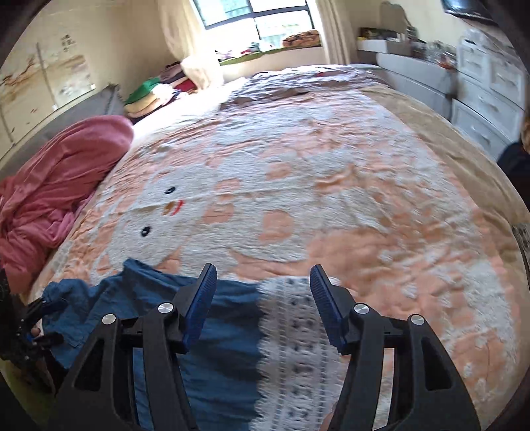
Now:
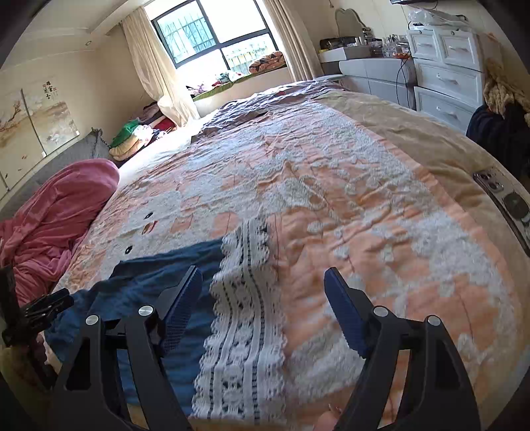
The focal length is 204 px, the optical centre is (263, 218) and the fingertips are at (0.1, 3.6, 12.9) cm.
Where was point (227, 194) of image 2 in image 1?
[276, 186]
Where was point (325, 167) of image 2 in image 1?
[391, 183]
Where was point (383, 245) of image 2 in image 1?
[444, 289]
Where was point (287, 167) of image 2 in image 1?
[351, 171]
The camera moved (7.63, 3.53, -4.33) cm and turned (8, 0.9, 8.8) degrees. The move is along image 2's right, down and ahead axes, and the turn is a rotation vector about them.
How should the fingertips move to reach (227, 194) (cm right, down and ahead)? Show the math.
In image 1: (276, 186)
Lens distortion: small
With the camera's turn undone = (276, 186) rotated by (-8, -0.9, -8.8) degrees = (270, 213)
Shift in x = 270 - 227 = 43 px
Pixels from centre = 270 - 263 = 7 px
Depth = (focal length · move right - pixels from centre · move ahead) / shift = (204 · 7.63 - 7 · (-4.33)) / 43 = (1556.52 - (-30.31)) / 43 = 1586.83 / 43 = 36.9 cm
Right of the camera = (x - centre x) · depth / focal length = (227 - 263) · 36.9 / 204 = -6.5 cm
Down from the camera = (y - centre y) · depth / focal length = (194 - 218) · 36.9 / 204 = -4.3 cm
From the fingertips = (right, down, depth) - fingertips = (-6.5, -4.3, 36.9) - (0.1, 3.6, 12.9) = (-6.6, -7.9, 24.0) cm
Between the fingers? no
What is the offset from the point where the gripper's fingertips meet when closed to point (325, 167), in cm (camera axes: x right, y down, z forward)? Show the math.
In image 1: (391, 183)
Lens distortion: too large to triangulate
Depth ≈ 30.0 cm
Right of the camera ≈ 9.6 cm
Down from the camera ≈ -7.8 cm
From the fingertips = (right, down, depth) - fingertips = (9.6, -7.8, 30.0) - (0.1, 3.6, 12.9) = (9.5, -11.4, 17.1) cm
Between the fingers? no
